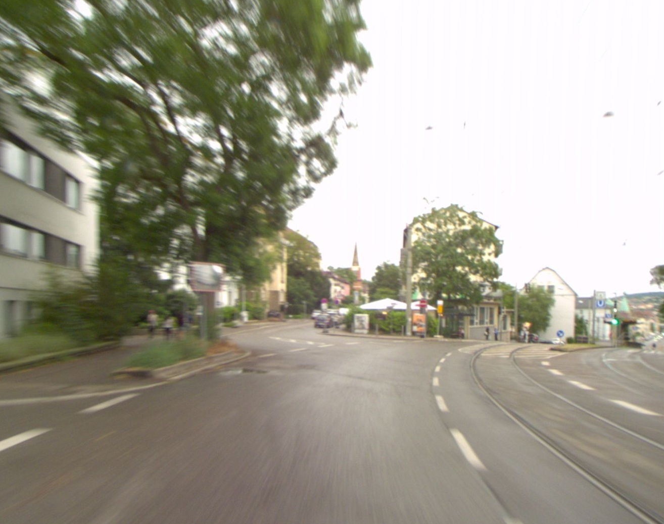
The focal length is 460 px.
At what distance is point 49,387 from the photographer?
9417mm

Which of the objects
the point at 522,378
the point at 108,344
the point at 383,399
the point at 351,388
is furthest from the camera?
the point at 108,344

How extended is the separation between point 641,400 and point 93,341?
56.7 ft

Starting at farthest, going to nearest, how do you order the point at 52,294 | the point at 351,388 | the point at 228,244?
1. the point at 52,294
2. the point at 228,244
3. the point at 351,388

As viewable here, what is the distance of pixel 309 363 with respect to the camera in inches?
587

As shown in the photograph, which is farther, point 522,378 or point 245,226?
point 245,226

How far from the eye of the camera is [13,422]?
6.47 m

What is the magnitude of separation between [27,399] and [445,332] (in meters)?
32.2

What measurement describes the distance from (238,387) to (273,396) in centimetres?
141

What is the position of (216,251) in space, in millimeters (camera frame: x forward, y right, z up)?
(16159, -4099, 298)

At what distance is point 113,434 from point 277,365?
837 centimetres

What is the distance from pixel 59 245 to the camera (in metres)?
21.9

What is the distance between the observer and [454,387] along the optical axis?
10.4m

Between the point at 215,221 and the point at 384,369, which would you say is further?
the point at 215,221

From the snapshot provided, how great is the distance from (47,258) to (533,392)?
20.8m

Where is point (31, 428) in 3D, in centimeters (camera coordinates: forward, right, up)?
(620, -434, -238)

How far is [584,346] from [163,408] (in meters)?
25.4

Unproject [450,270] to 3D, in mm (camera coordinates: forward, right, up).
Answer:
(46115, 11578, -1016)

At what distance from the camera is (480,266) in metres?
46.7

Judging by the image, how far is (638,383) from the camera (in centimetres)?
1236

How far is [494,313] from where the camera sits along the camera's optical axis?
56.6 meters

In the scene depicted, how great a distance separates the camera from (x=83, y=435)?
19.0 ft

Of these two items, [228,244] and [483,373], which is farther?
[228,244]
